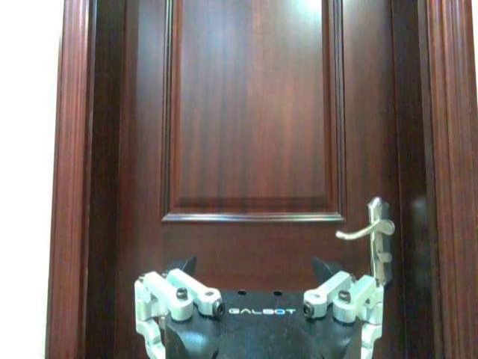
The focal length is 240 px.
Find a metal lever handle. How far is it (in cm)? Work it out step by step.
Pixel: (384, 226)
Edges: (336, 233), (394, 226)
Size in the image = sqrt((394 - 336)^2 + (233 - 226)^2) = 58 px
True size ≈ 11.4 cm
Depth = focal length * true size / size in the image = 240 * 11.4 / 58 = 47.2 cm
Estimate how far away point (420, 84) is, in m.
0.471
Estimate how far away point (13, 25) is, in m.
0.589
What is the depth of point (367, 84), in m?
0.560
